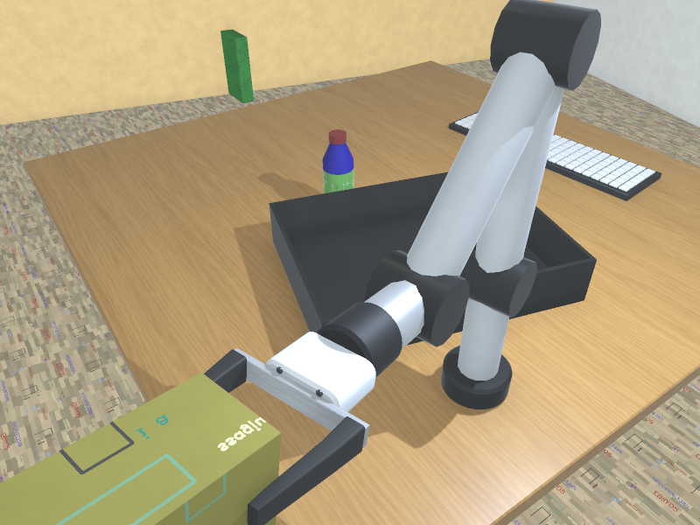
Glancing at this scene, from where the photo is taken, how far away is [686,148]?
9.010 feet

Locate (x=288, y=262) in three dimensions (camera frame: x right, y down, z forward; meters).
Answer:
(-0.092, -0.001, 0.872)

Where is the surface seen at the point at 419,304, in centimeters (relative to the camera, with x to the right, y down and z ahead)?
(5.7, 3.5, 47.5)

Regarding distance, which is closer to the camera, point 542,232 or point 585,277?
point 585,277

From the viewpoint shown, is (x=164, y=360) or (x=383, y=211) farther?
(x=383, y=211)

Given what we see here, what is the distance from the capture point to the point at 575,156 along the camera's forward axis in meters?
1.19

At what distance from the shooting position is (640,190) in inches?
43.51

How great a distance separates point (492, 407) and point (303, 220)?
0.44 m

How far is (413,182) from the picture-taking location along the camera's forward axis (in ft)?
3.29

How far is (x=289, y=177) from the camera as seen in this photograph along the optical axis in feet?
3.82

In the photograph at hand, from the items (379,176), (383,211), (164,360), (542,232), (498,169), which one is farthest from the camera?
(379,176)

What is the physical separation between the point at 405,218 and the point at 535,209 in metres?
0.23

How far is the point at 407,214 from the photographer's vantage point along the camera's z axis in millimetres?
1040

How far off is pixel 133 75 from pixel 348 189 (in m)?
2.56

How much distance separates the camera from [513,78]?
0.48 meters

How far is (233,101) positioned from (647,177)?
2.54 meters

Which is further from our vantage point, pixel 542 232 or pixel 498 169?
pixel 542 232

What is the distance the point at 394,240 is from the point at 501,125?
1.676 ft

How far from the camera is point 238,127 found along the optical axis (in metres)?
1.36

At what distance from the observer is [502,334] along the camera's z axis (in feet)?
2.15

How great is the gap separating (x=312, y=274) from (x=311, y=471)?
59.1cm

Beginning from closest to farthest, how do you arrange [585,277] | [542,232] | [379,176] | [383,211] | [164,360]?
[164,360], [585,277], [542,232], [383,211], [379,176]

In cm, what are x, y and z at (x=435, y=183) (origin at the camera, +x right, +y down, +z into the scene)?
(14.9, -13.8, 102.0)
